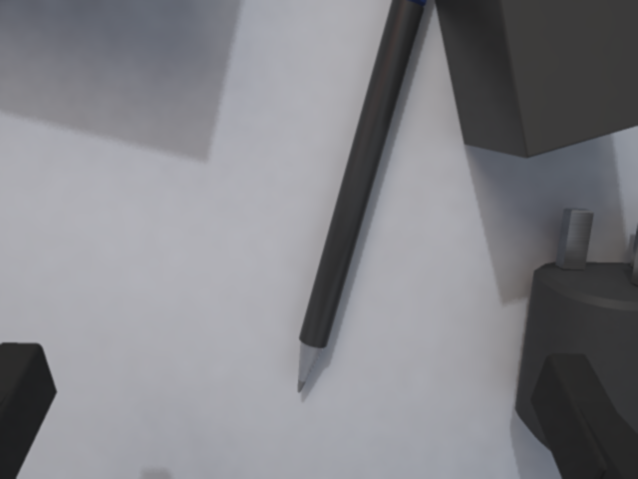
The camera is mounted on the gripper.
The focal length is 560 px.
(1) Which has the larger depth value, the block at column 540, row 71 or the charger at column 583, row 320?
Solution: the charger
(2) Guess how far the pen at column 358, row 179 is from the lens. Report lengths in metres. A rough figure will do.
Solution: around 0.14 metres
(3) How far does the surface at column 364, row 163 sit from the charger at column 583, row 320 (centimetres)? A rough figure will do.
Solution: around 6 centimetres
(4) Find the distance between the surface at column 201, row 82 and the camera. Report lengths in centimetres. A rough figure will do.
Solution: around 14 centimetres
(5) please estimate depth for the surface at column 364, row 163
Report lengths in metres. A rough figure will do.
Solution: around 0.14 metres
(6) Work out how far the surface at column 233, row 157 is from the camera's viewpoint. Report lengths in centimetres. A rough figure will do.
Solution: around 15 centimetres
